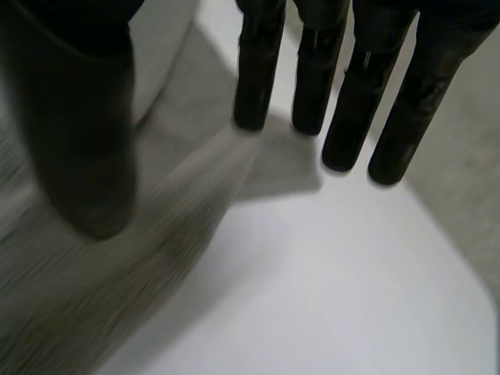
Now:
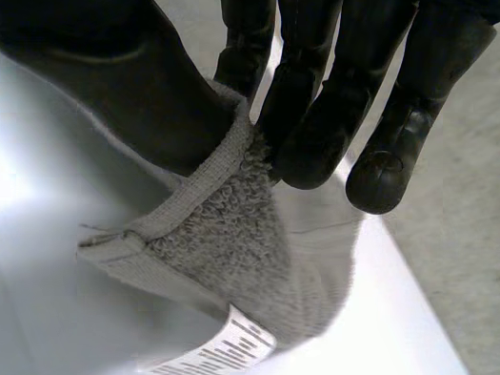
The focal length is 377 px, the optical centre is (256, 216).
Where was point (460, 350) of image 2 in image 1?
[444, 228]
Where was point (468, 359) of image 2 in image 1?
[451, 233]
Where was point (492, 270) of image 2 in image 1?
[463, 158]
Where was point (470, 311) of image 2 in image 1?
[448, 195]
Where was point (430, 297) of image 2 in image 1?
[415, 190]
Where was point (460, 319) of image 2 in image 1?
[442, 203]
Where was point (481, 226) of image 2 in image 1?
[450, 122]
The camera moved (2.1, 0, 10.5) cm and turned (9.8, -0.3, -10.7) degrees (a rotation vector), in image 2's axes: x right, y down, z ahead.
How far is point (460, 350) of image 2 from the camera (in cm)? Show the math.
In image 1: (444, 228)
Lens distortion: small
Without the rotation = (444, 228) rotated by (-9.8, 0.3, 10.7) degrees = (440, 330)
Disparity in x = 440 - 460 = -20 px
Pixels from centre = 440 - 256 = 184 px
Depth = (focal length * move right - pixels from centre * move ahead) / disparity = (377 * 2.1 - 184 * 10.5) / (-20) = (791.7 - 1932) / (-20) = -1140.3 / (-20) = 57.0 cm
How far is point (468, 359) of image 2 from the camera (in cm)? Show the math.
In image 1: (451, 233)
Lens distortion: small
Without the rotation = (451, 233) rotated by (-9.8, 0.3, 10.7) degrees = (447, 336)
Disparity in y = 336 - 359 = -23 px
Pixels from centre = 336 - 216 = 120 px
Depth = (focal length * move down - pixels from centre * move ahead) / disparity = (377 * 0 - 120 * 10.5) / (-23) = (0 - 1260) / (-23) = -1260 / (-23) = 54.8 cm
